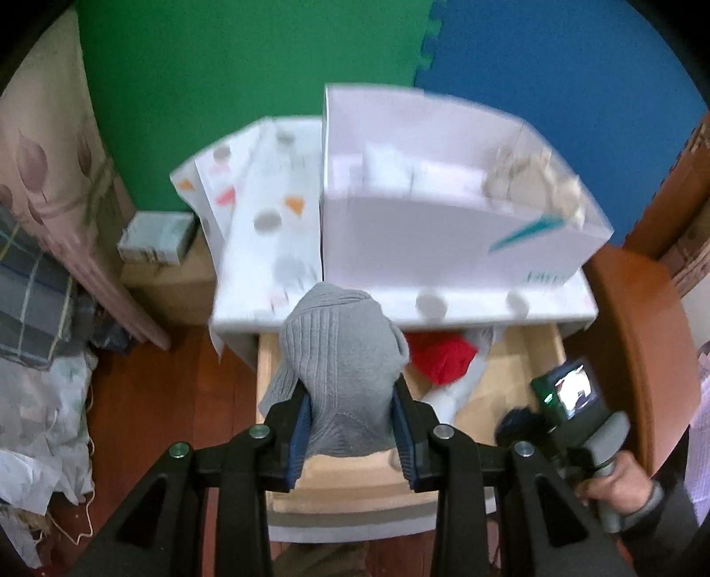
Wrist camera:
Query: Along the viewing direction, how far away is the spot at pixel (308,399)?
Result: Roughly 9.8cm
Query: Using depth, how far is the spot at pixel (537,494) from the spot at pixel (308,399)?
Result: Roughly 8.4cm
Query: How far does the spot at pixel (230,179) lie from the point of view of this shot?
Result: Roughly 36.8cm
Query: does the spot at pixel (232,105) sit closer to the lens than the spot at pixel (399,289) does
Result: No
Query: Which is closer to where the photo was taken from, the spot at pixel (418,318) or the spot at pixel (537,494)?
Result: The spot at pixel (537,494)
